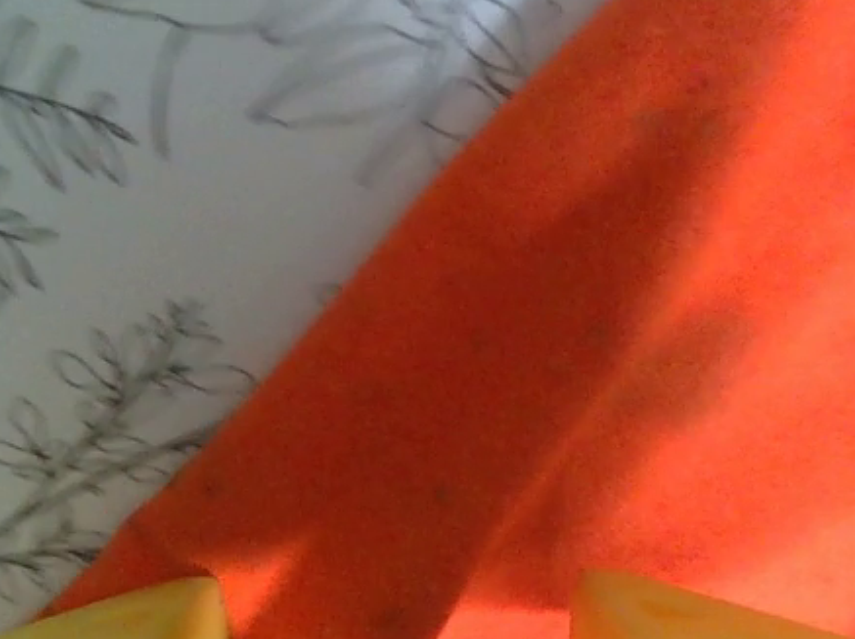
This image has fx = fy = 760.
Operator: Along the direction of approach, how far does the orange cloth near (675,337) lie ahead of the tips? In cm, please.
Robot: 1.2 centimeters.
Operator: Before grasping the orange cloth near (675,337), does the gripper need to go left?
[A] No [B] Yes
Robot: A
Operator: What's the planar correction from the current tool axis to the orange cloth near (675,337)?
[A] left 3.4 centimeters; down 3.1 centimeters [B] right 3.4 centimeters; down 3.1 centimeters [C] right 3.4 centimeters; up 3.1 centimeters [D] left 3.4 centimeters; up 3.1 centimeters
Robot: C
